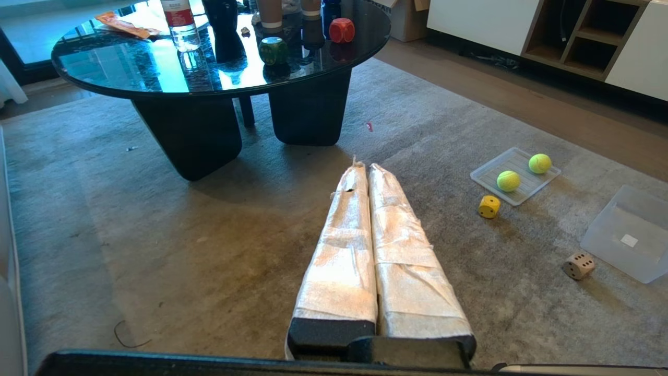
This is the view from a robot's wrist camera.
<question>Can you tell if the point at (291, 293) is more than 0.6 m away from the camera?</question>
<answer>Yes.</answer>
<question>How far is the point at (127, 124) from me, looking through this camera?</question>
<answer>Approximately 143.5 cm.</answer>
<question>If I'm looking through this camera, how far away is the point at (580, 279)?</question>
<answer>Approximately 82.9 cm.</answer>
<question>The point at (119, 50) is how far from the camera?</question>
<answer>Approximately 86.0 cm.</answer>
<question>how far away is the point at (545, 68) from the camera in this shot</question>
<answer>Approximately 164.7 cm.</answer>
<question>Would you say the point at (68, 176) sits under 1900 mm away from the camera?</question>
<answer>Yes.</answer>
